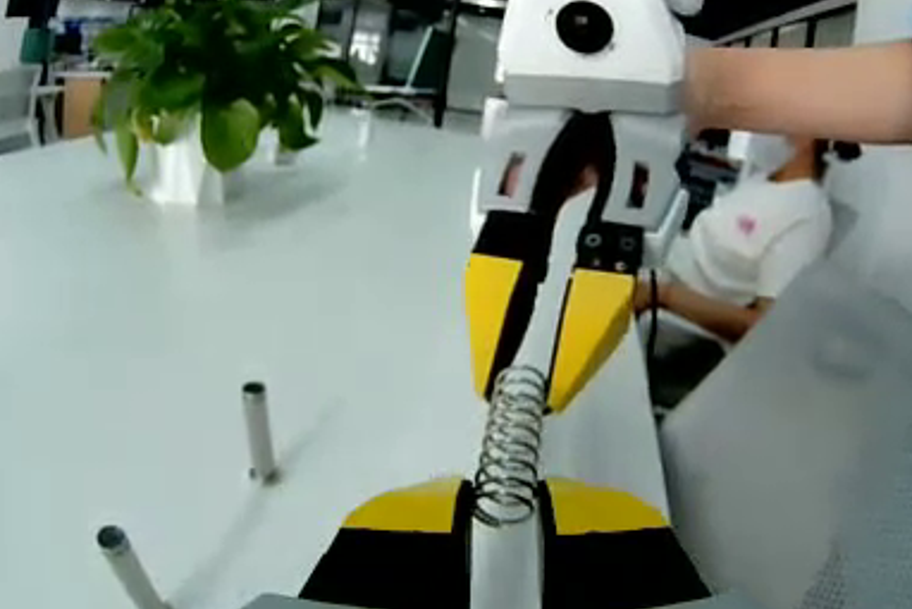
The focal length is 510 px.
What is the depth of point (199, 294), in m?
0.382
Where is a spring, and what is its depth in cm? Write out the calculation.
Position in the image: (512, 447)
Edge pixels: (484, 444), (541, 449)
Size in pixels = √((541 − 484)² + (449 − 444)²) = 57 px
Physical size ≈ 1.5 cm
Depth = focal length × physical size ÷ size in pixels = 510 × 1.5 ÷ 57 = 13.4 cm
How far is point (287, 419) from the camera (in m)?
0.274
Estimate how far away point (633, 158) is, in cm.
19.3
